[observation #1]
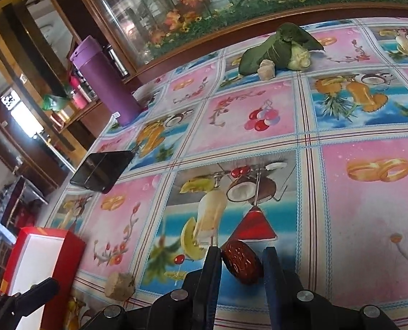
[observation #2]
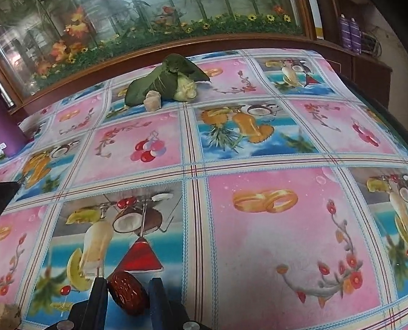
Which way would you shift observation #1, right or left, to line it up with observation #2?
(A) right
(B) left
(B)
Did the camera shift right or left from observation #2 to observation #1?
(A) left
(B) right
(A)
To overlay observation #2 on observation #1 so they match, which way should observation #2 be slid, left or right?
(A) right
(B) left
(A)
